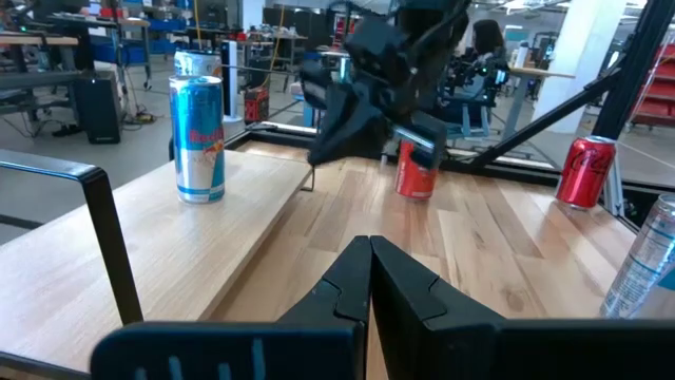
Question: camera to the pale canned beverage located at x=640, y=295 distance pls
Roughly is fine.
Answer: 0.31 m

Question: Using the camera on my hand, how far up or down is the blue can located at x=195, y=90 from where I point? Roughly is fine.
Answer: 0.04 m up

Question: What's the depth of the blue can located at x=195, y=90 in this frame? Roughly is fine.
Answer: 0.35 m

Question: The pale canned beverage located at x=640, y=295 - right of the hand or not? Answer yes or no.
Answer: yes

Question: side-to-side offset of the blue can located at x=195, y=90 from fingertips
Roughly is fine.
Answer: 0.16 m to the left

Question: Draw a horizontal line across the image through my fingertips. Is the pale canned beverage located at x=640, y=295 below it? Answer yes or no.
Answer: yes

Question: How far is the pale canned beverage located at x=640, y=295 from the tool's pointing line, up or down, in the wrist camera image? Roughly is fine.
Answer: 0.14 m down

